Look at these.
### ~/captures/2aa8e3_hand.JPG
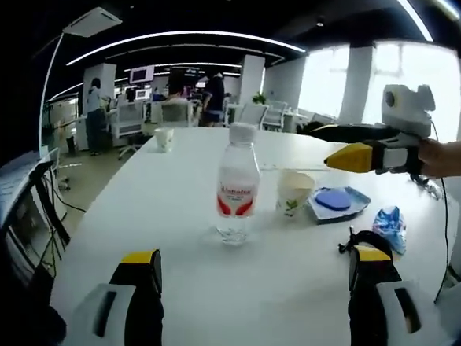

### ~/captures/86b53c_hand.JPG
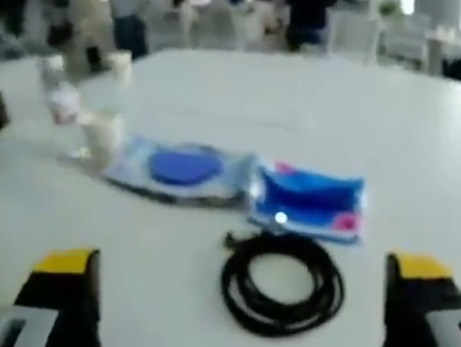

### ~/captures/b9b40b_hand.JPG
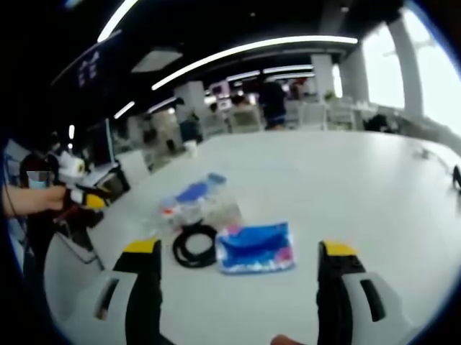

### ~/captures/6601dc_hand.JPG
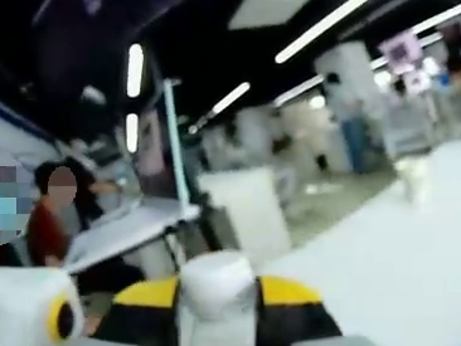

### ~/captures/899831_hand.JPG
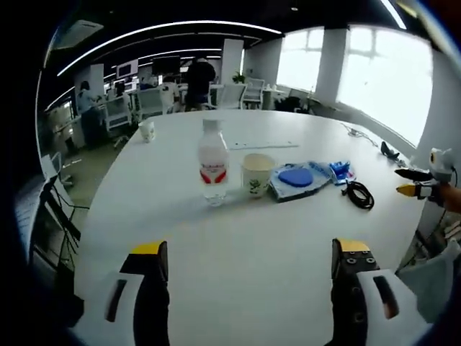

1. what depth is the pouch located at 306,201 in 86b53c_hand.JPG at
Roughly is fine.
31 centimeters
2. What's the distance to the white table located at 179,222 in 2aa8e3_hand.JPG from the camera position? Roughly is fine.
28 centimeters
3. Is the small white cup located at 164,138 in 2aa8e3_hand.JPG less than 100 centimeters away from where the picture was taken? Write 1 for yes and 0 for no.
1
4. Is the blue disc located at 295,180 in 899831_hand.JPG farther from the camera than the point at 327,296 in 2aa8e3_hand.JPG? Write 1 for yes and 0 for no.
1
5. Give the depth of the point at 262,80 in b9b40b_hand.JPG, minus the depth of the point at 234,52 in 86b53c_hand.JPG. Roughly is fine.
102 centimeters
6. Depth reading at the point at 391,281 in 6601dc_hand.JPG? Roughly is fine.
29 centimeters
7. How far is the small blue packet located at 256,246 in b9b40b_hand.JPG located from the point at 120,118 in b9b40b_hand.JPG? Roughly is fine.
557 centimeters
